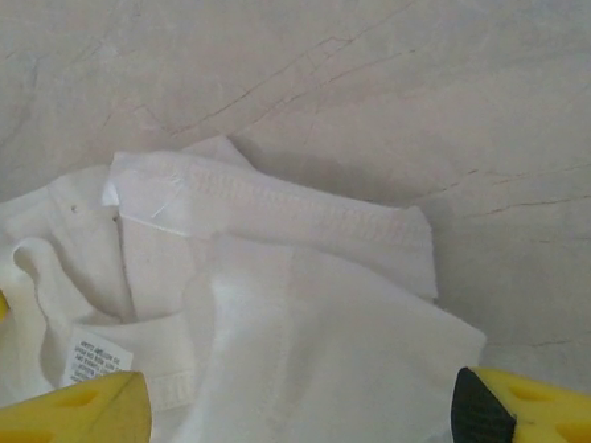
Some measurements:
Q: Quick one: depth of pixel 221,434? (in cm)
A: In this image, the depth of pixel 221,434 is roughly 15.1 cm.
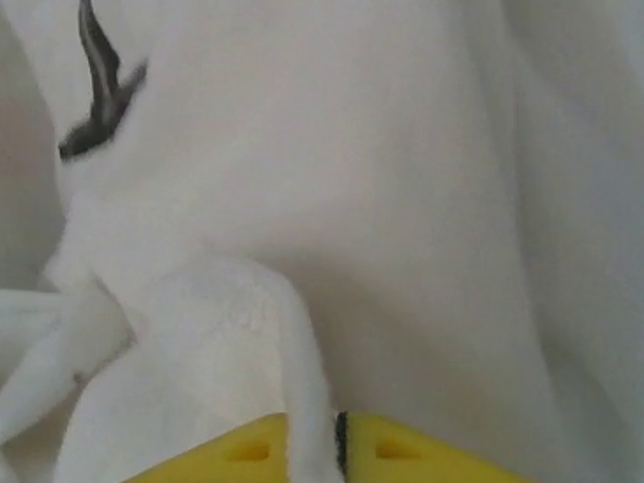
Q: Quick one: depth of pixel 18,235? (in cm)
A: In this image, the depth of pixel 18,235 is roughly 36.1 cm.
